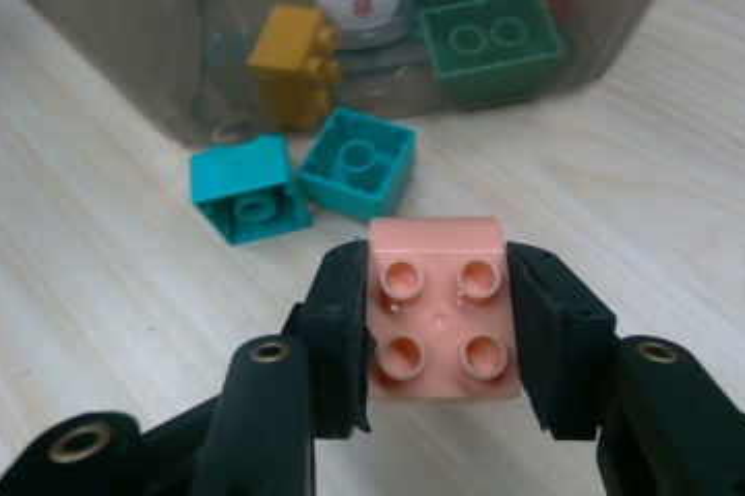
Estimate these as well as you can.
Q: If the arm swaps the places of the salmon-pink four-stud brick at (437, 284) and the turquoise hollow plastic brick at (249, 199), which way does the turquoise hollow plastic brick at (249, 199) travel in the image, left or right?
Options: left | right
A: right
Q: If a laser pointer held at the turquoise hollow plastic brick at (249, 199) put its dot on the salmon-pink four-stud brick at (437, 284), in which direction across the image was it shining, right or left?
Options: left | right
A: right
